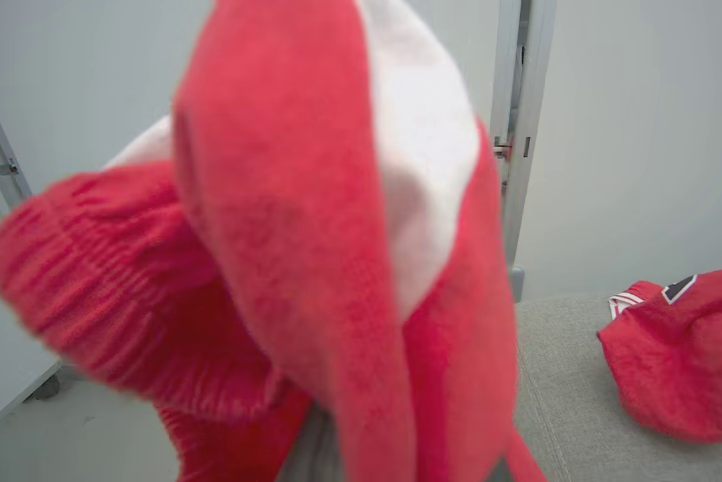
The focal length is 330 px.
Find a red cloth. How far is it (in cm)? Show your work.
Location: (708, 345)
Endpoints: (704, 274), (704, 442)
Size in the image = 442 - 274 = 168 px
Physical size ≈ 11.6 cm
Distance = focal length · physical size / size in the image = 330 · 11.6 / 168 = 22.8 cm
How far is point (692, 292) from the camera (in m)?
0.23
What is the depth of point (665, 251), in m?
0.64
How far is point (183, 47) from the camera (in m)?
0.53
